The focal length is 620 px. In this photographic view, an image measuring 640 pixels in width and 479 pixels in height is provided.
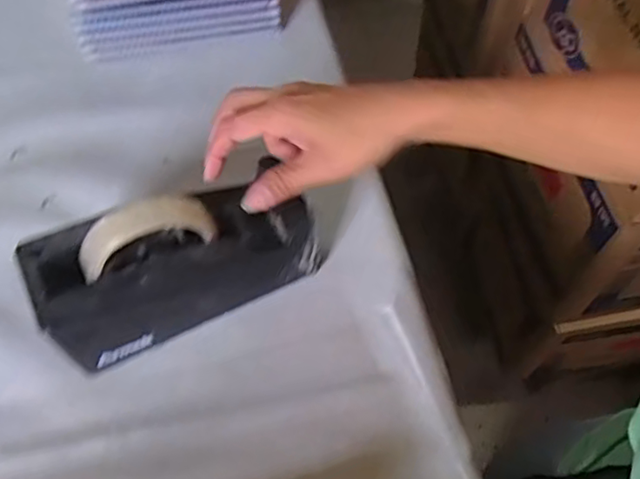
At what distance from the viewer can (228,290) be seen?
46.7 cm

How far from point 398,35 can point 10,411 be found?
4.953 ft

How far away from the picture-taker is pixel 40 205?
1.790 ft

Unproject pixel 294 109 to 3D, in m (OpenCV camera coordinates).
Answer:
(-0.015, -0.078, 0.371)

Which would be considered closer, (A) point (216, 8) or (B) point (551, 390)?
(A) point (216, 8)

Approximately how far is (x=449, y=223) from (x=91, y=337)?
3.116ft

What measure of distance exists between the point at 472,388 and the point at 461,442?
0.955 meters

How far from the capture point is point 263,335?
1.583ft

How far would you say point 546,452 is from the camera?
1.214 metres

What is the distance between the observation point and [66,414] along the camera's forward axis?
0.460m

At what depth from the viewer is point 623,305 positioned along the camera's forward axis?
0.907m

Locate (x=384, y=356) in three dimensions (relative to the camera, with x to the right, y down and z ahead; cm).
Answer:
(5.1, 9.2, 47.9)

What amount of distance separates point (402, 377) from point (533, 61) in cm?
58.4

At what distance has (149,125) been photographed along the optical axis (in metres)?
0.591

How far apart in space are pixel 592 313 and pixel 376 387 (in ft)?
1.910

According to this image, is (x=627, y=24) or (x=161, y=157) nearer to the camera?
(x=161, y=157)

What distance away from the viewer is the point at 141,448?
0.448m

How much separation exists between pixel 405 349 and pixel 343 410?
6.7 centimetres

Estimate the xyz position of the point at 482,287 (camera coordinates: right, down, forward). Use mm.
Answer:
(345, 102, 1302)

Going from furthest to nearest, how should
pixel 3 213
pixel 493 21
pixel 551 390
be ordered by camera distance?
pixel 551 390 → pixel 493 21 → pixel 3 213

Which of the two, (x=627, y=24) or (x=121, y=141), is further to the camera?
(x=627, y=24)

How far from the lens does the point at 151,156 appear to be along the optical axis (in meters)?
0.573

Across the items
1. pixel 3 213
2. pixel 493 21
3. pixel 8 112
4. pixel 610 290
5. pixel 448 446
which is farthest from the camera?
pixel 493 21
